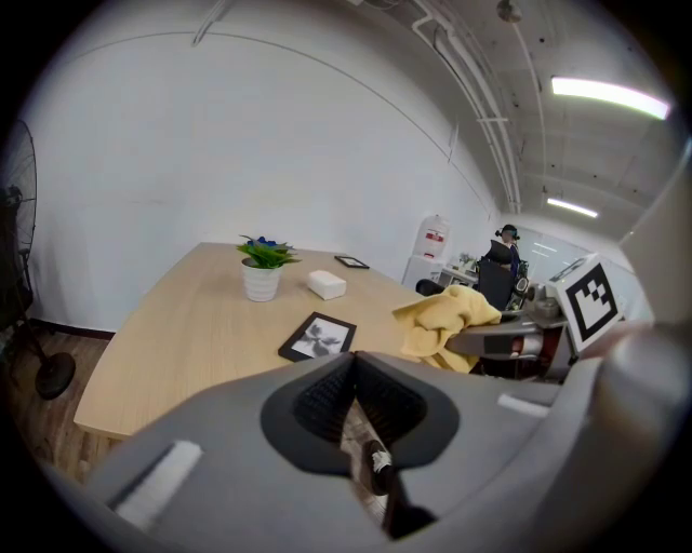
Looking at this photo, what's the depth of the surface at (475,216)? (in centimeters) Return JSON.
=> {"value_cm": 232}
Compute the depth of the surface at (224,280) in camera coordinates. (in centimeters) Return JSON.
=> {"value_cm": 44}
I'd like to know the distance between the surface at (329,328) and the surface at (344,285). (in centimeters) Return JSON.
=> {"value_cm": 20}
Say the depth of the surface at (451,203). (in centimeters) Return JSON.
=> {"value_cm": 179}
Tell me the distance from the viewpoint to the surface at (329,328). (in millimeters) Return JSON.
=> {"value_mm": 339}
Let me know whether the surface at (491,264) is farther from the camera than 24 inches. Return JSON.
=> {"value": true}
